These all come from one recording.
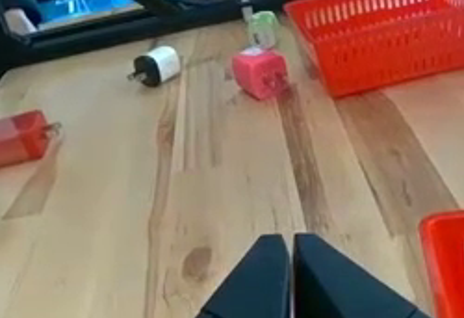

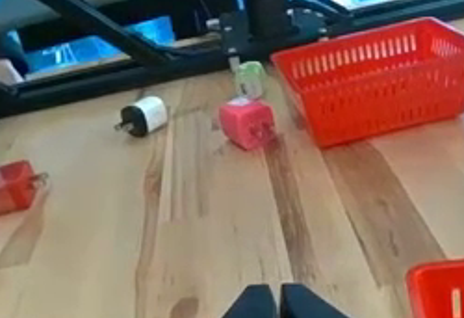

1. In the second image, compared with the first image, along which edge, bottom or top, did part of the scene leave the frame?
bottom
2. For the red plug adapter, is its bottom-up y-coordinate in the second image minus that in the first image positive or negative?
negative
